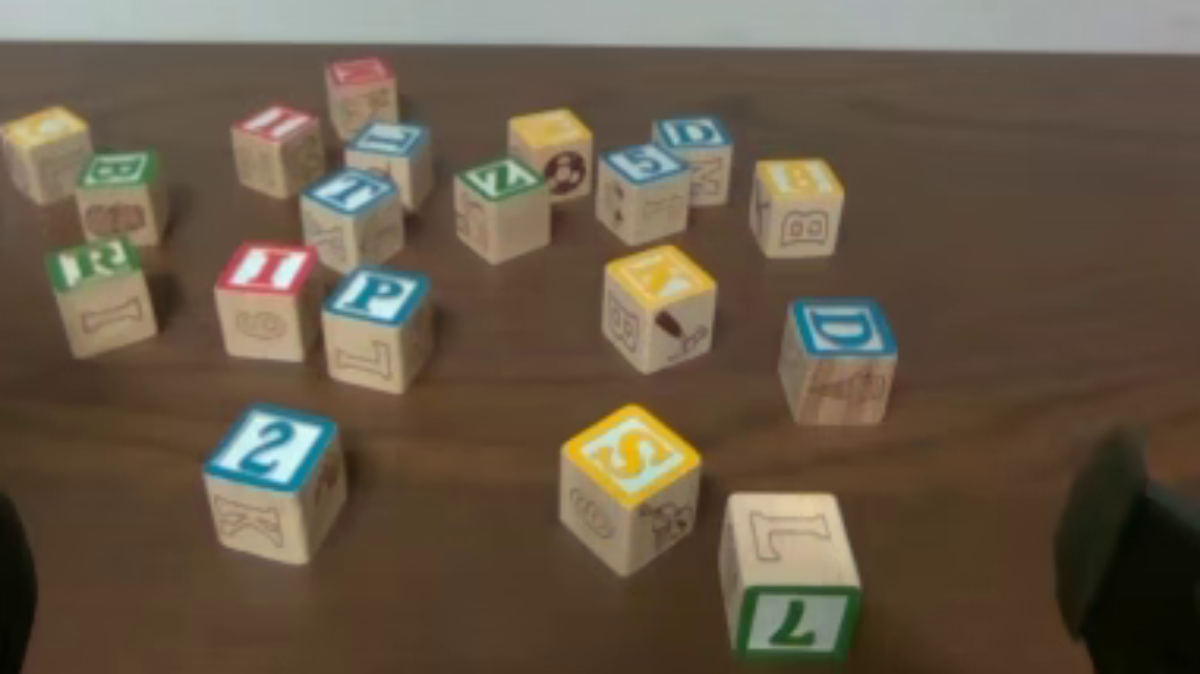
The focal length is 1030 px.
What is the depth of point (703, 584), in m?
0.286
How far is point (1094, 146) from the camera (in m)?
0.505
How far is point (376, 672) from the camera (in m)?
0.264
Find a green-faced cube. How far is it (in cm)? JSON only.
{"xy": [785, 552], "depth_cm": 25.9}
